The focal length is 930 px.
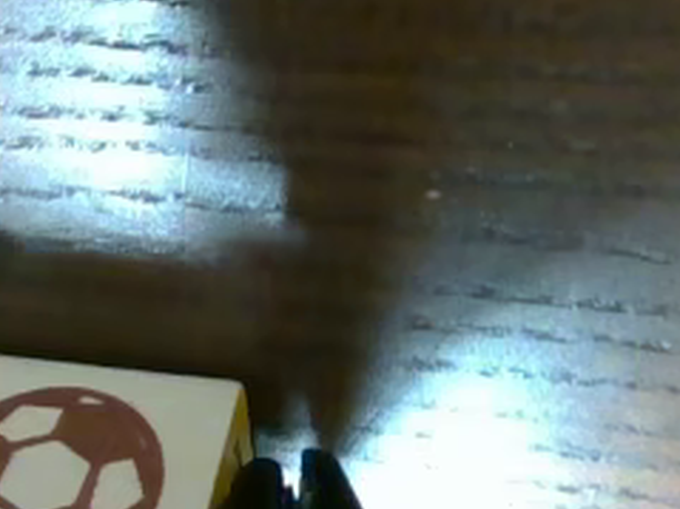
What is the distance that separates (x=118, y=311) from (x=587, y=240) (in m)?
0.04

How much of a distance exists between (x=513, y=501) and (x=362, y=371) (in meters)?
0.02

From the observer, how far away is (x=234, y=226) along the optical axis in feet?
0.26

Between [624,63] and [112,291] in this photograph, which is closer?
[624,63]

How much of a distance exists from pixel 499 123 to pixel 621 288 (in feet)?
0.06

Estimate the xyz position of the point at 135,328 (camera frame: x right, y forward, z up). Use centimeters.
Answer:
(-2.0, 9.0, -0.7)

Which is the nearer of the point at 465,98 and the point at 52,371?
the point at 465,98

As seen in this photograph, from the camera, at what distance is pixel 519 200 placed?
75 mm

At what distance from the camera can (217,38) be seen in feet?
0.22

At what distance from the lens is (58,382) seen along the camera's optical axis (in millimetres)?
90

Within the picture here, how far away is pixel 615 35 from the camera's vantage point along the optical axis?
65 millimetres

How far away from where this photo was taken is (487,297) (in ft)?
0.27

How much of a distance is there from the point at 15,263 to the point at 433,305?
0.129 ft

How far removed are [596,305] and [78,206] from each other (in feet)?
0.15

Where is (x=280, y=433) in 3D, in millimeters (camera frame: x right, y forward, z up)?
(-6, 97, -19)

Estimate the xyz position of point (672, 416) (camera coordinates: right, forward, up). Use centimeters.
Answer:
(3.0, 8.8, -1.5)

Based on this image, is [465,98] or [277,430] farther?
[277,430]

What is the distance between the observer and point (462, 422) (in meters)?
0.09

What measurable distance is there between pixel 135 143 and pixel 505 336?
0.04 meters

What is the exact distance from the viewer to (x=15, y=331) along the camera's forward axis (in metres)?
0.09

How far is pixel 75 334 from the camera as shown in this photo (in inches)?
3.60
